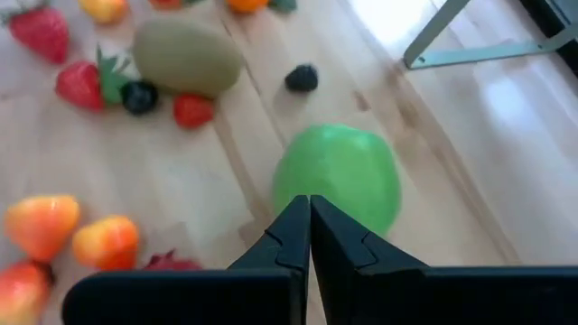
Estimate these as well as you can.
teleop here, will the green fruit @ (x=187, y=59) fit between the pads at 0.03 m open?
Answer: No
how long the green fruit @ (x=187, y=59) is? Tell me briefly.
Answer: around 0.070 m
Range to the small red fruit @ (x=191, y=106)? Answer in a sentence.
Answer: I'd estimate 0.204 m.
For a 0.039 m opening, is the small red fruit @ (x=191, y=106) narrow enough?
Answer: Yes
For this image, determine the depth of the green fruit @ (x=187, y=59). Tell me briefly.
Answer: 0.191 m.
